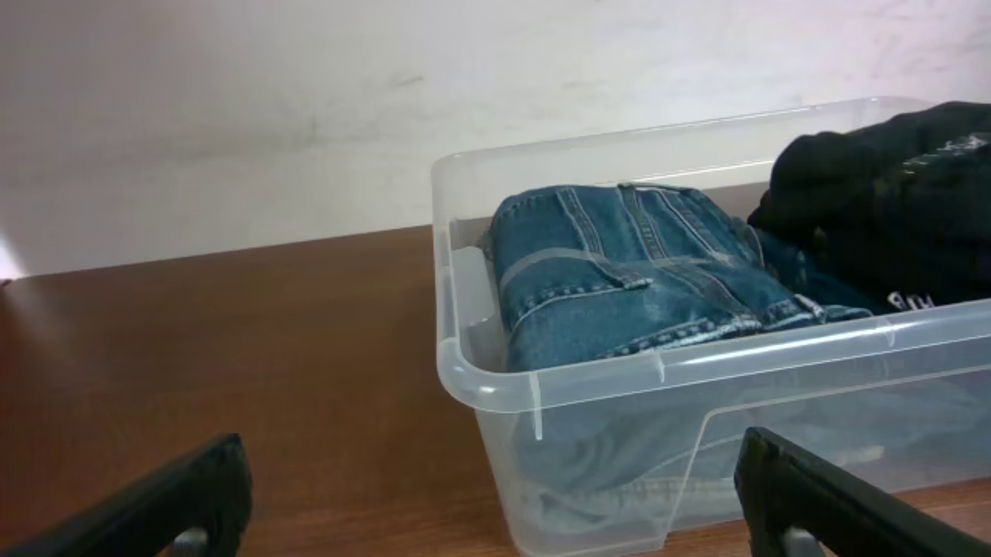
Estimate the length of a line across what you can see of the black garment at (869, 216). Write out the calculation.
True size ≈ 10.2 cm
Endpoints: (869, 127), (869, 293)
Size in the image = 293 − 127 = 166 px
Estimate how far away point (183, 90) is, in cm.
54.7
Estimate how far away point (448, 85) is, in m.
0.560
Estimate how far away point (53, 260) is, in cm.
63.4
